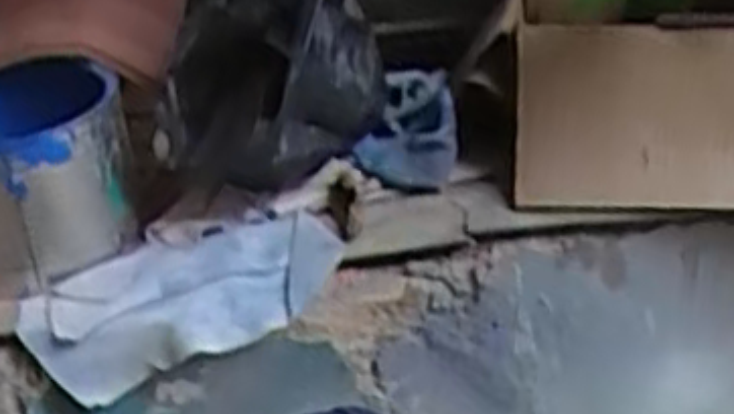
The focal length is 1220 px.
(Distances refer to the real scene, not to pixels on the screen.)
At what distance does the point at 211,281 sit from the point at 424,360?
15.6 cm

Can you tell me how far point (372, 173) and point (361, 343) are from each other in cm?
14.0

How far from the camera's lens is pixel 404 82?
93.2cm

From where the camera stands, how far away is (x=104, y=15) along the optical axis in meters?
0.938

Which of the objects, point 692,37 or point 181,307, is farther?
point 692,37

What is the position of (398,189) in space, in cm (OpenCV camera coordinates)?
(2.3, -1.3, 88.4)

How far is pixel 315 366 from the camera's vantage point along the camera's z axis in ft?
2.669

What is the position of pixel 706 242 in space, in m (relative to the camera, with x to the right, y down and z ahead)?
(0.235, 0.025, 0.840)

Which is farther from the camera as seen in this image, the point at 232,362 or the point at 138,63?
the point at 138,63

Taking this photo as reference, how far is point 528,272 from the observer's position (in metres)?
0.838

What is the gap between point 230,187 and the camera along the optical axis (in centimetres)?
90.0

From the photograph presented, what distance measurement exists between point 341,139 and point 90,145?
17.4 cm

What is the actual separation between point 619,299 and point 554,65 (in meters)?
0.175

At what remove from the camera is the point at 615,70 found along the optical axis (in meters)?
0.839

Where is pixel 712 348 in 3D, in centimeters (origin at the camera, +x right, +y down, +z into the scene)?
(25.3, 10.3, 89.0)

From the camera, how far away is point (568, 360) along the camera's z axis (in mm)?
871

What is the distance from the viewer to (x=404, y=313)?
0.834m

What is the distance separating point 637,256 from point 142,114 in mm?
383

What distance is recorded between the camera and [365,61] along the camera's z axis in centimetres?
87.4

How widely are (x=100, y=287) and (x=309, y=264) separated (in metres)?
0.142
